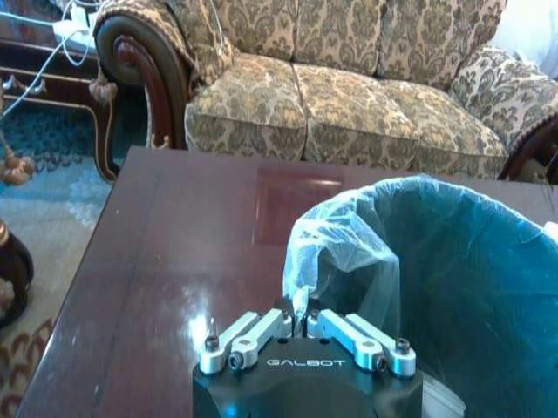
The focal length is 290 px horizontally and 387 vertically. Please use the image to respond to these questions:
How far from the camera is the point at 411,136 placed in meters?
1.317

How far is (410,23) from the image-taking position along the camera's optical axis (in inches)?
65.28

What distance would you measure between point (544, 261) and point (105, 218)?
2.346ft

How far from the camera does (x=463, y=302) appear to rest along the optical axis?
30.4 centimetres

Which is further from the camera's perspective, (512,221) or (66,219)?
(66,219)

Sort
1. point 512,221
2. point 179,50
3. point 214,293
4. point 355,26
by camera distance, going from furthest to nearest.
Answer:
point 355,26 > point 179,50 > point 214,293 > point 512,221

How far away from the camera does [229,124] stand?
1.191 meters

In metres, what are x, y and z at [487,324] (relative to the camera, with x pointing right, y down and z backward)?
(0.214, 0.089, -0.291)

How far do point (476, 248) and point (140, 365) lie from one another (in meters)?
0.463

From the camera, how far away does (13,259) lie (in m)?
0.978

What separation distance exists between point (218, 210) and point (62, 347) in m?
0.359

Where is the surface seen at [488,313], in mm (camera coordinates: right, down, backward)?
(213, 80, -289)

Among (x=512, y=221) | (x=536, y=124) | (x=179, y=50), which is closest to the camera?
(x=512, y=221)

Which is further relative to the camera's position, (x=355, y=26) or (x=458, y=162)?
(x=355, y=26)

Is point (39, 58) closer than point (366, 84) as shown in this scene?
Yes

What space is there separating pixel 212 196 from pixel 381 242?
1.769ft

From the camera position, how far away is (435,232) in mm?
298

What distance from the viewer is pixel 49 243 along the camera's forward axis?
1.202m

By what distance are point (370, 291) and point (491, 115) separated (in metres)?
1.732

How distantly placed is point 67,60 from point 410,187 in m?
1.395

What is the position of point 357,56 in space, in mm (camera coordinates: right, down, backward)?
(453, -688, -1684)

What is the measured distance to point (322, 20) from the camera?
5.271 feet

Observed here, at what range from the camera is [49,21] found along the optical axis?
1.233 metres
